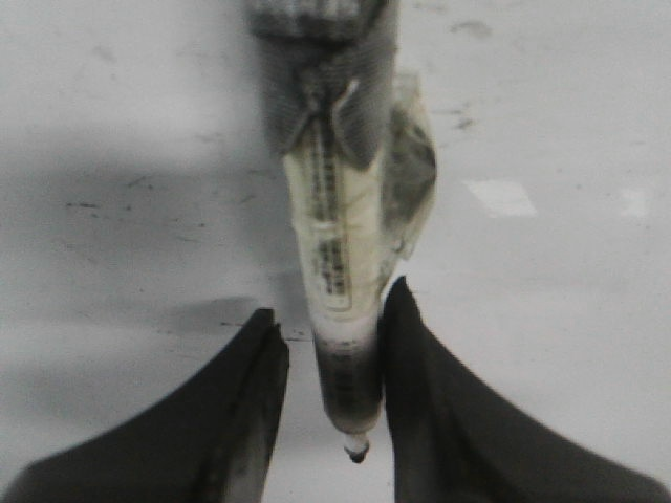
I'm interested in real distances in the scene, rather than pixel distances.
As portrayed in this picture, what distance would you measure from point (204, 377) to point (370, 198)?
0.137 ft

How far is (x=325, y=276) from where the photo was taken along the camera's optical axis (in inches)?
3.53

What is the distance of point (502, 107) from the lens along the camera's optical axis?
10.6cm

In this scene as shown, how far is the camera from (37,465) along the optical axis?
63 millimetres

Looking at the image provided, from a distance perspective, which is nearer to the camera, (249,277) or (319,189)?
(319,189)

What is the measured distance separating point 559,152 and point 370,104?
0.056m

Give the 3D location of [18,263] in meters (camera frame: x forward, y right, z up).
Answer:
(0.134, -0.082, -0.009)

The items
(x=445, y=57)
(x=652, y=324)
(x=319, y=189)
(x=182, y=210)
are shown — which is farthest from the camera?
(x=652, y=324)

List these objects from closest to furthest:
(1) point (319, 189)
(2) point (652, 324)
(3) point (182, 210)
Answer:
1. (1) point (319, 189)
2. (3) point (182, 210)
3. (2) point (652, 324)

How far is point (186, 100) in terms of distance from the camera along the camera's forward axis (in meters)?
0.104

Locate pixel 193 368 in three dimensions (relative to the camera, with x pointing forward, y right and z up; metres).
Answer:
(0.159, -0.044, -0.043)

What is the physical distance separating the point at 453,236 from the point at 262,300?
0.174ft

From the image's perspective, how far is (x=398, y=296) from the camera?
11.0 cm

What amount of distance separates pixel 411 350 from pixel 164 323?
0.269 ft

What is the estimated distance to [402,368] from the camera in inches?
3.75

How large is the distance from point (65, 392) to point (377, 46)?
6.18 inches

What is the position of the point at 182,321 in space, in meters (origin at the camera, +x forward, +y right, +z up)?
(0.145, -0.043, -0.026)

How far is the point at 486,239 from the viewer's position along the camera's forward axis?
12.7 cm

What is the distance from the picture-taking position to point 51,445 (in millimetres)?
195

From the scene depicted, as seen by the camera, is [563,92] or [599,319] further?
[599,319]

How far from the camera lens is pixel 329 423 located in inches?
7.00

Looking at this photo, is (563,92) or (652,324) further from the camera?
(652,324)

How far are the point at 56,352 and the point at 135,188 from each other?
7.2 cm
